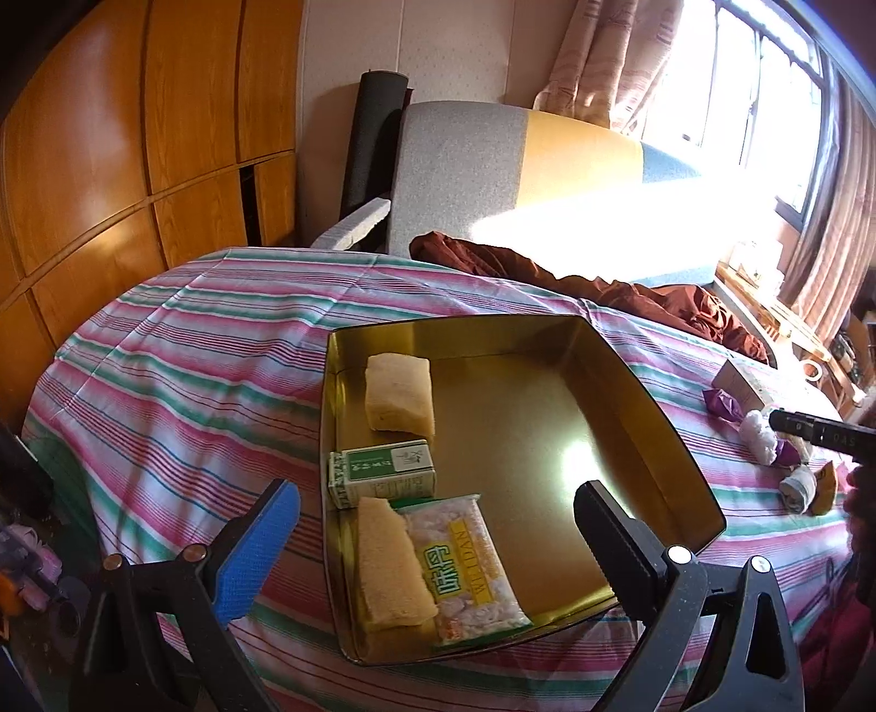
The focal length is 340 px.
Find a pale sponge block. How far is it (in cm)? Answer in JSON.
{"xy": [399, 392], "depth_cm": 27.1}
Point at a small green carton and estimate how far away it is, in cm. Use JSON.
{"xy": [381, 475], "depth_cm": 21.6}
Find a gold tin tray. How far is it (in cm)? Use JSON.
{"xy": [647, 405], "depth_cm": 26.5}
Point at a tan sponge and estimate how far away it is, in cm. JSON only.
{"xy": [391, 563], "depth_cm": 14.8}
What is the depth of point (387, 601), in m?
0.132
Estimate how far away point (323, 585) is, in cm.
18.5
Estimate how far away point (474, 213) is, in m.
0.911
